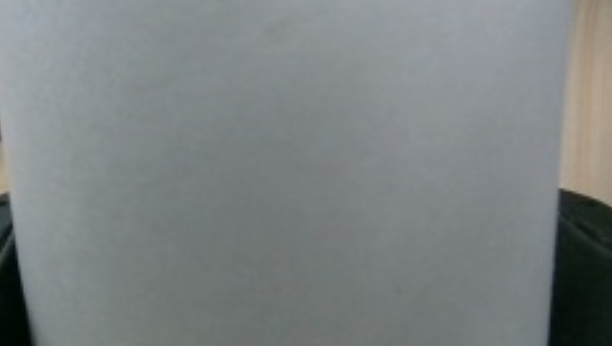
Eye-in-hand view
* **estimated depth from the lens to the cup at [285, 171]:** 2.0 in
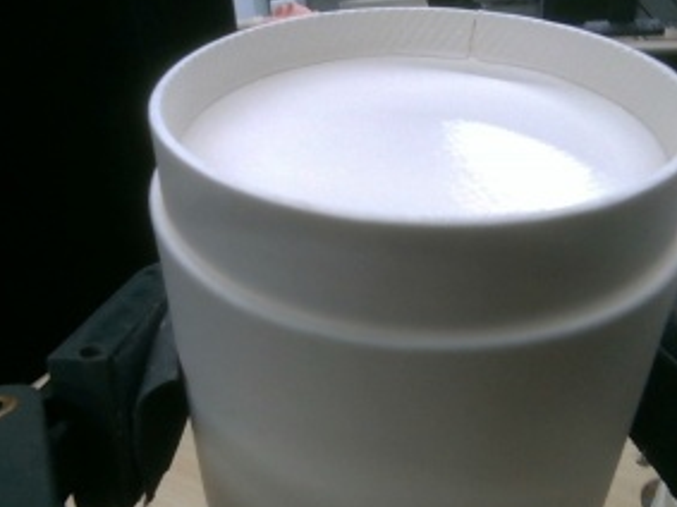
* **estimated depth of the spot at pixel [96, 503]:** 2.8 in
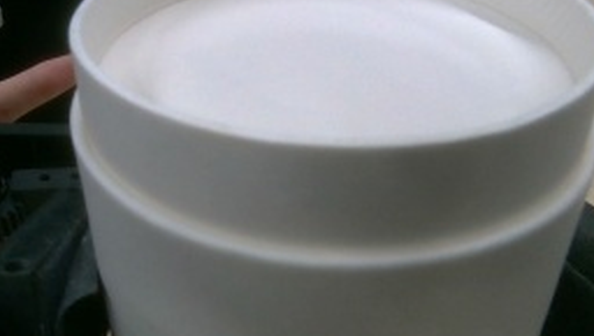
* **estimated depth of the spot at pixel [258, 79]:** 2.6 in
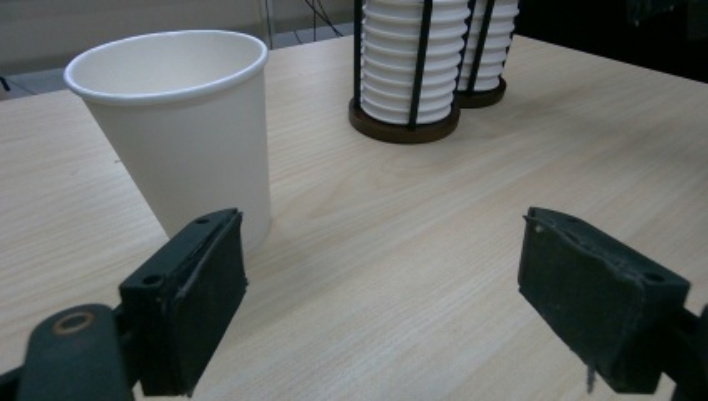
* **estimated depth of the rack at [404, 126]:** 12.5 in
